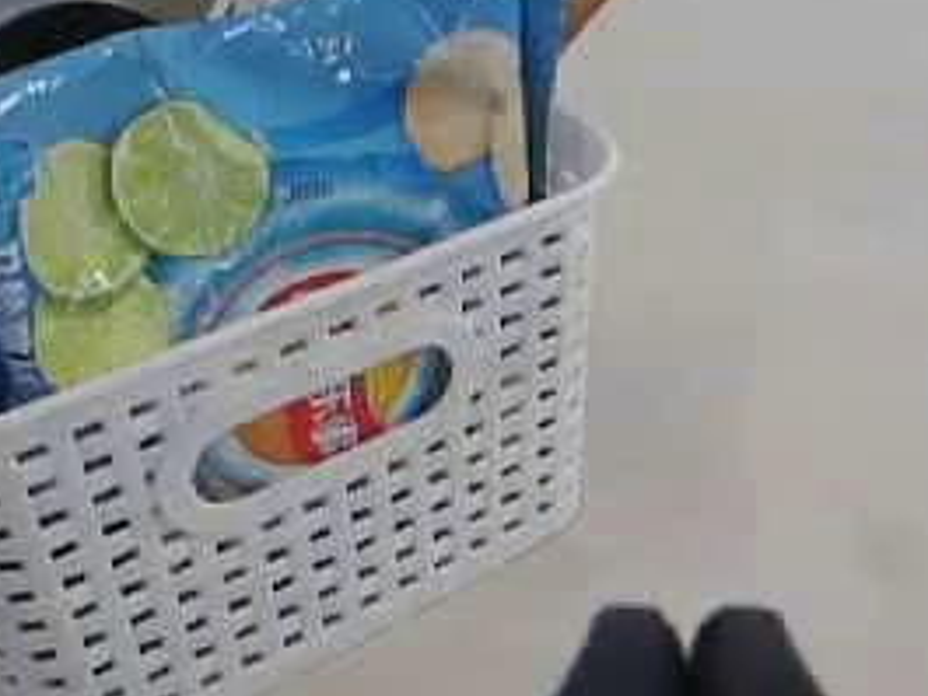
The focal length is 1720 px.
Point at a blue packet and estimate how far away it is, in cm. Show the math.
Pixel: (141, 190)
Endpoints: (201, 21), (285, 299)
Span in the image = √((285 − 201)² + (299 − 21)²) = 290 px
True span ≈ 5.1 cm
Depth = focal length × true span ÷ span in the image = 1720 × 5.1 ÷ 290 = 30.2 cm
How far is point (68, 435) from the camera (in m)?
0.284
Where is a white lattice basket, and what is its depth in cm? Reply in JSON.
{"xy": [110, 603], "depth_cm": 31.0}
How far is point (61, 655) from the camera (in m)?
0.310
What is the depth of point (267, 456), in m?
0.316
